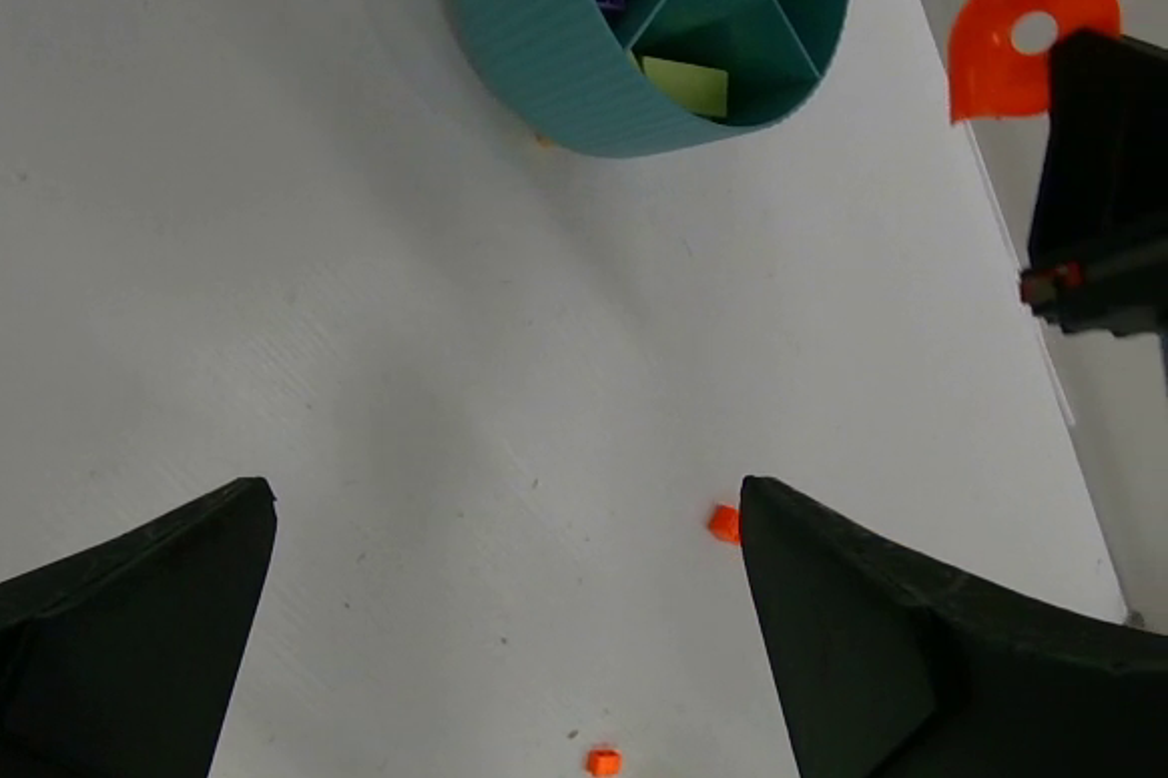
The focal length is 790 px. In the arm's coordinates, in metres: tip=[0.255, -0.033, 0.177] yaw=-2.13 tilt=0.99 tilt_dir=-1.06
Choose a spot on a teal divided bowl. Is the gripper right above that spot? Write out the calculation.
Teal divided bowl: at (711, 5)
Going straight down, the gripper lands at: (245, 429)
Error right in the picture ≈ 0.136 m
Error up in the picture ≈ 0.149 m
Picture right, in the arm's axes = (cos(yaw), sin(yaw)) = (cos(-2.13), sin(-2.13)) = (-0.531, -0.848)
Picture up, in the arm's axes = (-sin(yaw), cos(yaw)) = (0.848, -0.531)
Move = error right × picture right + error up × picture up = 0.136 × (-0.531, -0.848) + 0.149 × (0.848, -0.531) = (0.054, -0.194) m
Target = tip + move = (0.255, -0.033) + (0.054, -0.194) = (0.309, -0.227) m
Distance to move = √(0.054² + (-0.194)²) = 0.201 m
Lined up (within 0.02 m)? 0.201 ≥ 0.02, so no
